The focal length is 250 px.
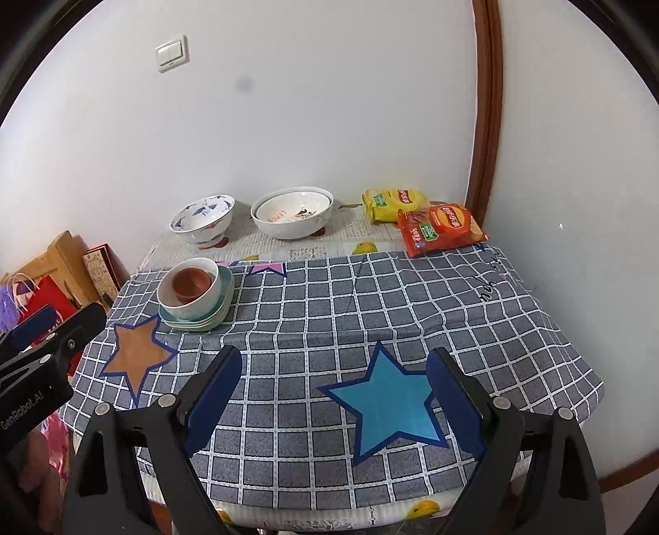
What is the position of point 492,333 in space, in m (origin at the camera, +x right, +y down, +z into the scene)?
(0.253, 0.084, 0.345)

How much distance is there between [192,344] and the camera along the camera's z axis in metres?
0.355

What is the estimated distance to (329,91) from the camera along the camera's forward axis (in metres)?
0.490

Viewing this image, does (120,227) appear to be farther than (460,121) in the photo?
Yes

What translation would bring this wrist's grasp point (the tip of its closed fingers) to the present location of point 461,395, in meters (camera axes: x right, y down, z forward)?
(0.045, 0.005, -0.052)

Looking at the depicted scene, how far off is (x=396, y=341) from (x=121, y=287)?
3.222 feet

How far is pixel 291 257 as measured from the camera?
1.686ft

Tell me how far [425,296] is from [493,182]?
1.550ft

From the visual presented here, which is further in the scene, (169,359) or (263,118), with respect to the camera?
(263,118)

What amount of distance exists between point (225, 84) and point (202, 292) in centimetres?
50.4

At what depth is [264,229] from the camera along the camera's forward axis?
532 mm

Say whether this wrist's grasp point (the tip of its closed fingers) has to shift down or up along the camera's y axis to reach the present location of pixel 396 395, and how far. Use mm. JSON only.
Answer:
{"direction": "down", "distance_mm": 110}

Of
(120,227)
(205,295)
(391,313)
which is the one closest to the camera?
(205,295)

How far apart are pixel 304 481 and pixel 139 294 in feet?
1.684

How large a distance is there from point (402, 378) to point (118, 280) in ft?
3.328

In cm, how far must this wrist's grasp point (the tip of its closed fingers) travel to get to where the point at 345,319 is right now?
26.9

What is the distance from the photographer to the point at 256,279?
0.471 meters

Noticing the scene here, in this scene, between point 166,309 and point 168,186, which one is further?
point 168,186

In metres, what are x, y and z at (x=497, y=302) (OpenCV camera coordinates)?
(0.284, 0.038, 0.376)

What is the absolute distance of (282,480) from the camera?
0.220m

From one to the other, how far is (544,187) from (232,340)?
0.695 m

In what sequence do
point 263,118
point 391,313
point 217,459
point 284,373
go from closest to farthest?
point 217,459 < point 284,373 < point 391,313 < point 263,118

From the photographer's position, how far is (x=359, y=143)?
0.584m

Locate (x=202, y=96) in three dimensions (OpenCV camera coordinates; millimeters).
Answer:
(-333, -463, 445)

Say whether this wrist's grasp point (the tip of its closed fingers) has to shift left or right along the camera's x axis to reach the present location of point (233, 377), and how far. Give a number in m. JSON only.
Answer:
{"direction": "left", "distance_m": 0.046}

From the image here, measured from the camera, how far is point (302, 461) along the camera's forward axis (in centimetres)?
24.1

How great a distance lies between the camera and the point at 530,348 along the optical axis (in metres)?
0.305
